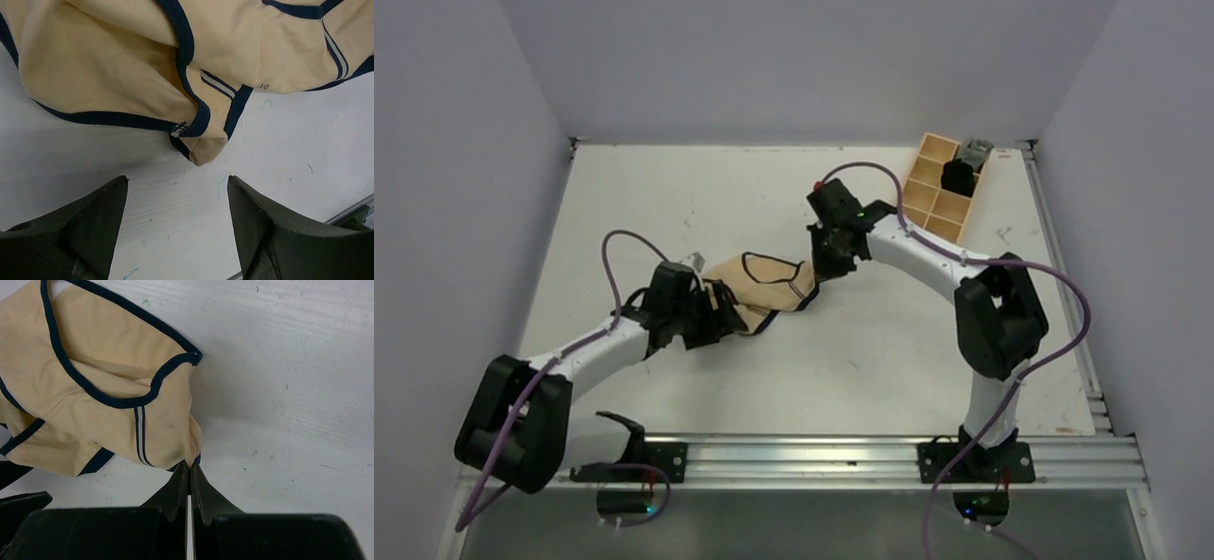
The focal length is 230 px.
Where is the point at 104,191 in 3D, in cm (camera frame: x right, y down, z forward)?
(-4.2, 2.5, 11.2)

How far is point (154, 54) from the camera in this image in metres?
0.126

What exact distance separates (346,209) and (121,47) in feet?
1.759

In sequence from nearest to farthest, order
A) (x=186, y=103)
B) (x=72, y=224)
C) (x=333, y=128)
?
(x=72, y=224), (x=186, y=103), (x=333, y=128)

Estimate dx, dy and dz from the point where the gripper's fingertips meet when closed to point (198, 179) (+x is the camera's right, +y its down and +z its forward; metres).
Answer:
(0.015, 0.008, 0.049)

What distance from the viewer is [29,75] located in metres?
0.096

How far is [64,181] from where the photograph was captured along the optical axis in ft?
0.445

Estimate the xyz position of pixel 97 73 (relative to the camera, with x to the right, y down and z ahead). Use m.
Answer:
(-0.046, -0.033, 0.111)

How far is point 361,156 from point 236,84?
0.373 metres

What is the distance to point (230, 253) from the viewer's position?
0.885ft

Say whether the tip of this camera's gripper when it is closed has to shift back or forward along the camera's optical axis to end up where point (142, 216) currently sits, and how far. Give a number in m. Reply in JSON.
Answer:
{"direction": "forward", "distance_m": 0.029}

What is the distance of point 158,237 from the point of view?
19.4 centimetres

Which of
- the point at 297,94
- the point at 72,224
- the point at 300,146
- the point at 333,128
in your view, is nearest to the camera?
the point at 72,224

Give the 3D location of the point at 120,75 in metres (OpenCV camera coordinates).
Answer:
(-0.035, -0.033, 0.113)

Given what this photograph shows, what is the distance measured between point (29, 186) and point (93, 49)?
0.084 meters

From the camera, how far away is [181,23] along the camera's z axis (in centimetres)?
10.5

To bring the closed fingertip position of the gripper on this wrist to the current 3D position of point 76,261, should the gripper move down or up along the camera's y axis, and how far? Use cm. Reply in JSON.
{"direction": "down", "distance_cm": 1.8}

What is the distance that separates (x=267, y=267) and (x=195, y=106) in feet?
0.278

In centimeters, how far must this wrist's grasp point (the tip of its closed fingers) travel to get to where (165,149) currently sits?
2.9

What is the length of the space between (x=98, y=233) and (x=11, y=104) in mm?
75

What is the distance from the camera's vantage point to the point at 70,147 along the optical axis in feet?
0.429

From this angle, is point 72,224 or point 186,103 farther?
point 186,103

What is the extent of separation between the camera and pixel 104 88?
116 mm

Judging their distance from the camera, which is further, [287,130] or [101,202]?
[287,130]

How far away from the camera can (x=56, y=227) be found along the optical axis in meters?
0.070

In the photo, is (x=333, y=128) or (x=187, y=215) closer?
(x=187, y=215)

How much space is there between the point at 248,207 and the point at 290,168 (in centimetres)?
20.1
